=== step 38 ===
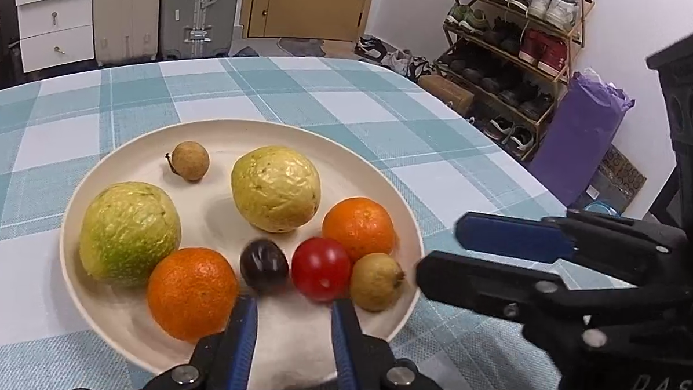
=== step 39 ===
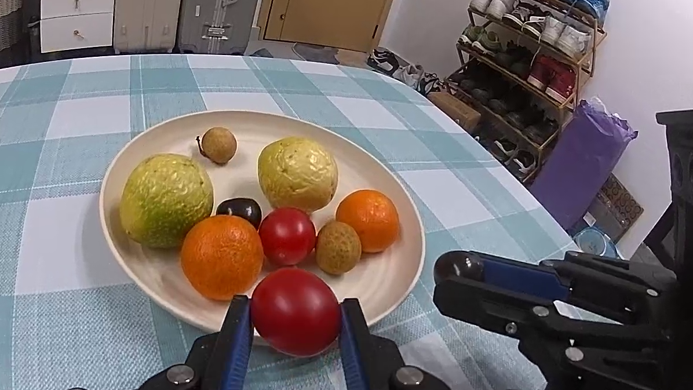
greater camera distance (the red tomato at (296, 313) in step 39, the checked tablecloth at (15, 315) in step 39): the checked tablecloth
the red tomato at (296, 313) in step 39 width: 0.032m
